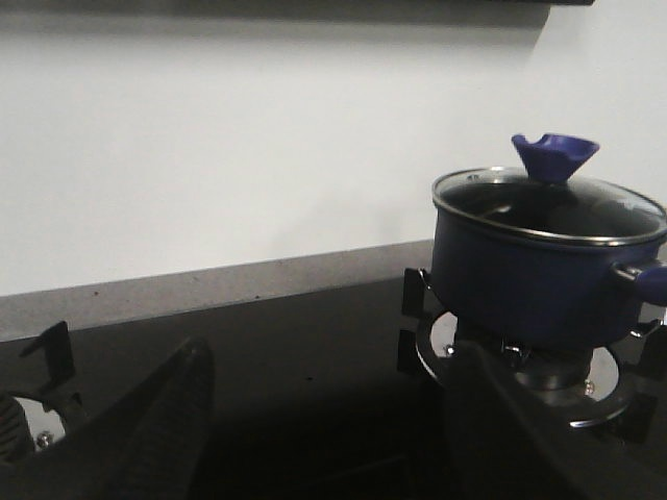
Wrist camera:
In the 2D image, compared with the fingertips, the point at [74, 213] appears higher.
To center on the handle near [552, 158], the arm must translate right.
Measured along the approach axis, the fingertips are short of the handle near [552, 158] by 25.4 centimeters.
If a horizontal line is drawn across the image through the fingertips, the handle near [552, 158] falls above it.
